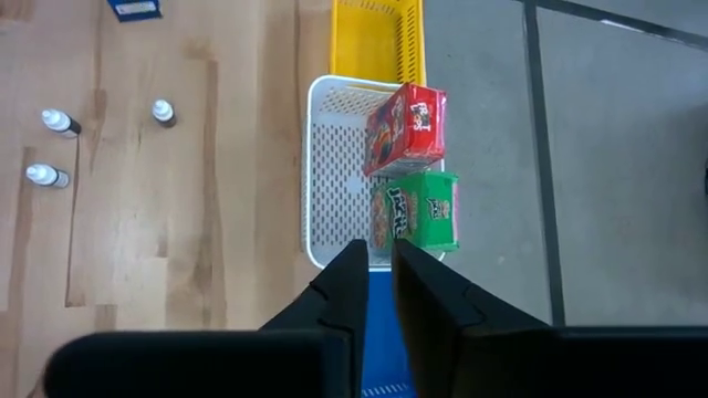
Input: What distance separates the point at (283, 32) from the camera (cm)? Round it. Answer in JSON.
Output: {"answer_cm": 44}
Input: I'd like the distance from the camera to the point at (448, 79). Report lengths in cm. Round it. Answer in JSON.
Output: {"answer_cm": 155}
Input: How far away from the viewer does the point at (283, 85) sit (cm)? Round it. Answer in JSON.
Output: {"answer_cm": 43}
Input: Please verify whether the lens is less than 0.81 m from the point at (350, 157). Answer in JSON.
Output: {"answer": true}
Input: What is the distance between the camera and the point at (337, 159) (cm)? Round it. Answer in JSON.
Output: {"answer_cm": 44}
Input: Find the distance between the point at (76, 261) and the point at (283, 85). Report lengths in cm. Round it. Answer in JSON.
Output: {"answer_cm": 29}
